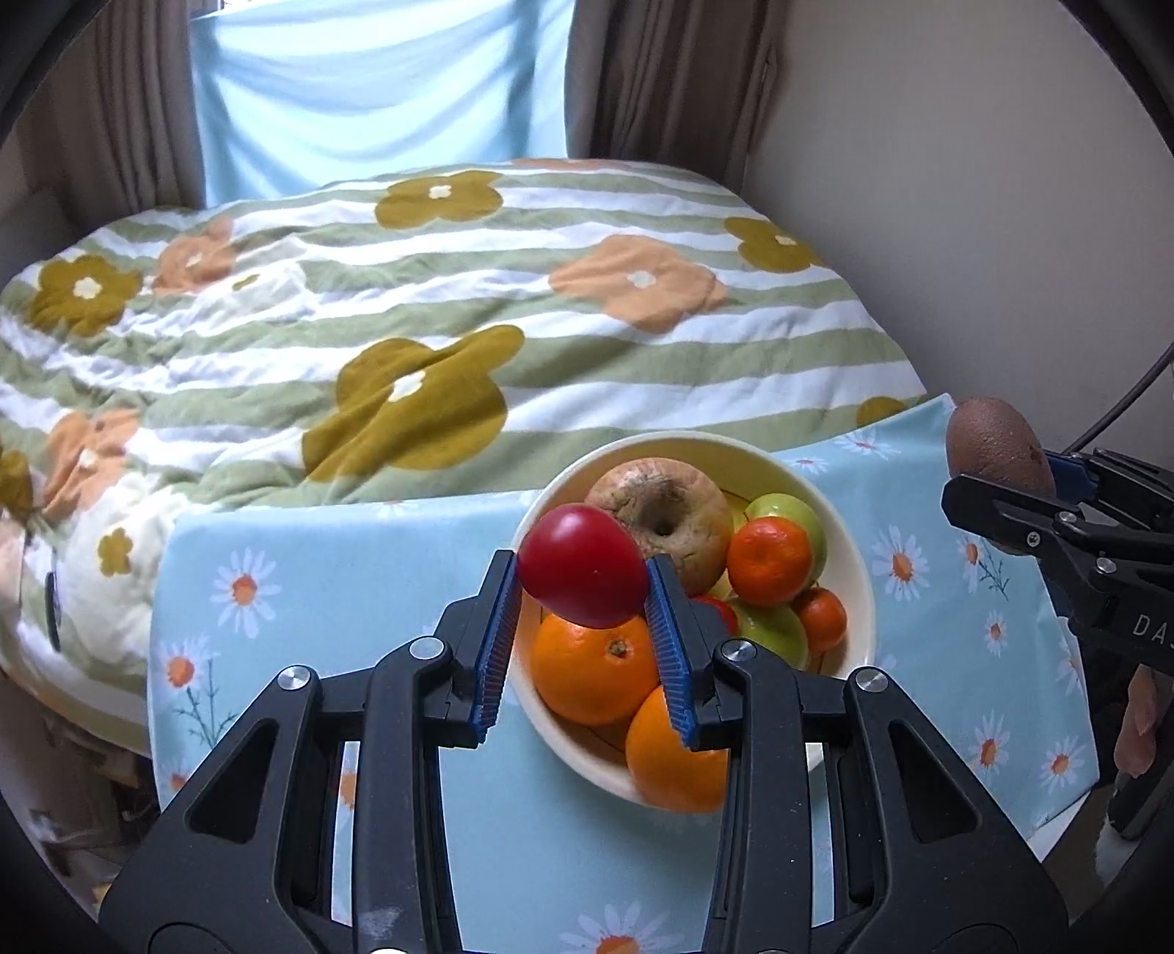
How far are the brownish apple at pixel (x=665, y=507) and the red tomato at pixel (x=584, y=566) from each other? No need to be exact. 9 cm
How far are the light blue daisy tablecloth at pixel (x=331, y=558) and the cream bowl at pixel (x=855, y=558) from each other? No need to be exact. 30 cm
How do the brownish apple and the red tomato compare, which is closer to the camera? the red tomato
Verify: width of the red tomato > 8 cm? no
